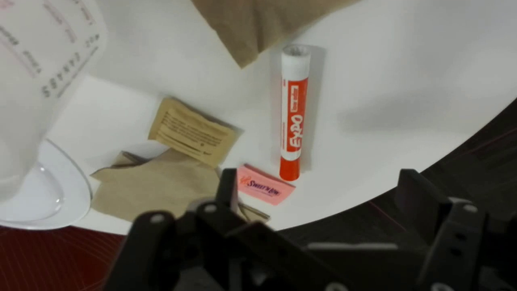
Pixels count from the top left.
What's the grasp width for the whole marker in cm? A rough figure will do. Answer in a sentence.
The true width of the whole marker is 2 centimetres.
Please report the distance between the lens and the whole marker. Use cm. A rough figure will do. Answer in a sentence.
Looking through the camera, the whole marker is about 21 centimetres away.
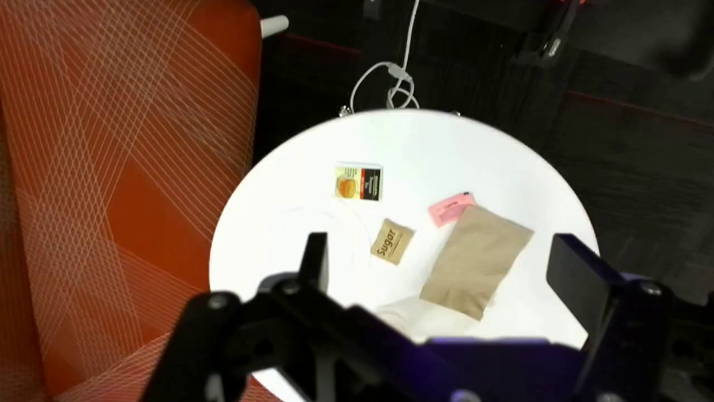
What's the grasp width for the sugar packet in cm? A rough figure will do. Answer in a sentence.
The true width of the sugar packet is 5 centimetres.
Please report the distance between the lens and the sugar packet. Use cm. A rough figure will do. Answer in a sentence.
Looking through the camera, the sugar packet is about 60 centimetres away.
